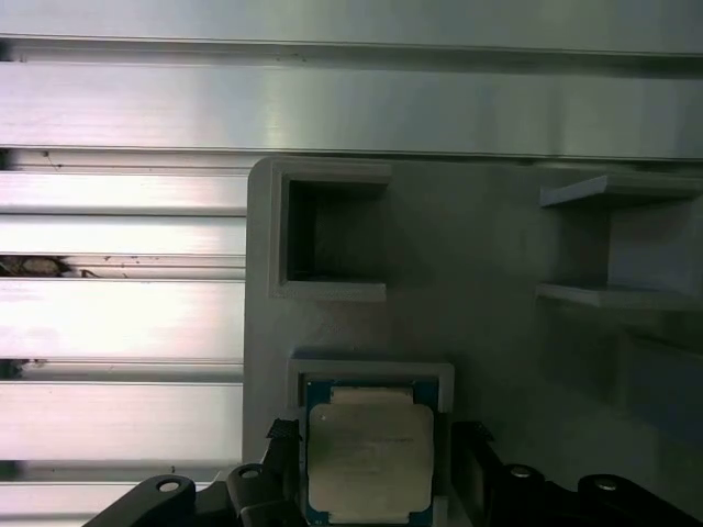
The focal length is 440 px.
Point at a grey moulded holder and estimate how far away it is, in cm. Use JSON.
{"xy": [325, 202], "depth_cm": 15.8}
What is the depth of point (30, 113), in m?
0.160
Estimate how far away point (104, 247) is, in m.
0.165
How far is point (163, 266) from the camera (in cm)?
16.6
